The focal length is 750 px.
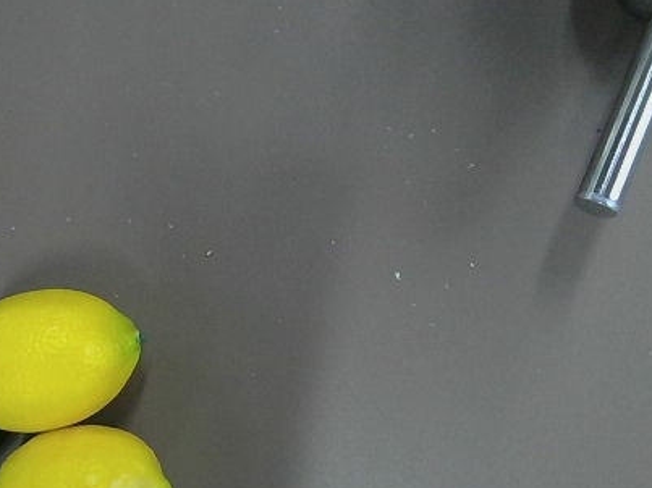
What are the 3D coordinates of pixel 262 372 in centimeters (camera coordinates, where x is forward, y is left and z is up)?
(38.0, 3.2, -6.6)

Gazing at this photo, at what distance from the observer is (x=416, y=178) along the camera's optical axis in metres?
0.38

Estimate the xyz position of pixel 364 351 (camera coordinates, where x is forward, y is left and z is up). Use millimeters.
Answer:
(377, -20, -54)

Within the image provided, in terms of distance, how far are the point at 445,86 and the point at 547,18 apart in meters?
0.06

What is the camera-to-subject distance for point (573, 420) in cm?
36.7

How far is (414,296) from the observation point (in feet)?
1.24

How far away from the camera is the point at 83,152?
39.3cm

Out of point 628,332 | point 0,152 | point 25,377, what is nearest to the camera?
point 25,377

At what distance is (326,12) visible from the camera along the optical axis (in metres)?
0.39

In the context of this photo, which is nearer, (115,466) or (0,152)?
(115,466)

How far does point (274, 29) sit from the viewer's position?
38.9 cm

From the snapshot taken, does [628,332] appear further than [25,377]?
Yes

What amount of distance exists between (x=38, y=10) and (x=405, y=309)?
250mm

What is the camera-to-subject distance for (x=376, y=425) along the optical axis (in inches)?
14.73

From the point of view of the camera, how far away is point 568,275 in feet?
1.22

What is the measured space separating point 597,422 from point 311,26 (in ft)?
0.80

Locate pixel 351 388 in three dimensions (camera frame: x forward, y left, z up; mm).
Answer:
(376, -13, -73)

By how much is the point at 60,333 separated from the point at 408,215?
17.7cm

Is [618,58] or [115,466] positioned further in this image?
[618,58]

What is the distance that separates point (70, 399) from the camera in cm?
33.6

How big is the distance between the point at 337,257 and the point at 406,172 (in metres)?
0.06

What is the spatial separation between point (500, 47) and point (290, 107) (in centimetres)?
10.9

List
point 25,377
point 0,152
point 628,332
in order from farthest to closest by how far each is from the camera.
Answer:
point 0,152 > point 628,332 > point 25,377
